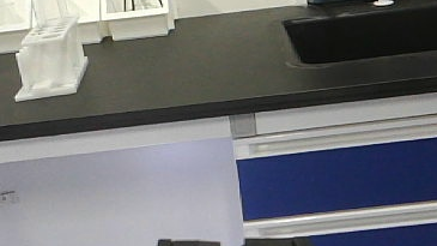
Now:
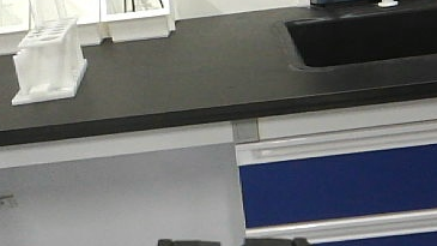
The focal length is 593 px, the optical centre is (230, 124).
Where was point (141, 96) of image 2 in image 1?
[141, 92]
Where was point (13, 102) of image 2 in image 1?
[16, 98]
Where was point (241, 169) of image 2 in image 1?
[238, 163]
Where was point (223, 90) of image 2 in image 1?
[221, 86]
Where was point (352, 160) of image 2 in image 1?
[347, 154]
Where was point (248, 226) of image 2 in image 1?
[246, 219]
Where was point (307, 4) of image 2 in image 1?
[304, 3]
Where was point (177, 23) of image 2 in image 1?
[176, 22]
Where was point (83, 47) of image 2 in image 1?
[84, 45]
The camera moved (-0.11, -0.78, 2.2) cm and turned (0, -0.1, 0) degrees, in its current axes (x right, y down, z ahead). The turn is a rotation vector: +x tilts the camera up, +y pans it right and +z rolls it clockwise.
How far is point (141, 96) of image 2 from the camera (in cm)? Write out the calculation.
Same point in image 1: (141, 92)
Lens distortion: small
Without the rotation = (141, 92) rotated by (0, 0.1, 0) degrees = (142, 92)
Shift in y = 92 − 96 = -4 px, too small to triangulate
Estimated depth ≈ 94.3 cm
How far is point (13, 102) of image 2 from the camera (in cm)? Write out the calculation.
Same point in image 1: (16, 98)
Lens distortion: small
Without the rotation = (16, 98) rotated by (0, 0.1, 0) degrees = (17, 98)
Shift in x = 17 − 13 = 4 px, too small to triangulate
Estimated depth ≈ 97.5 cm
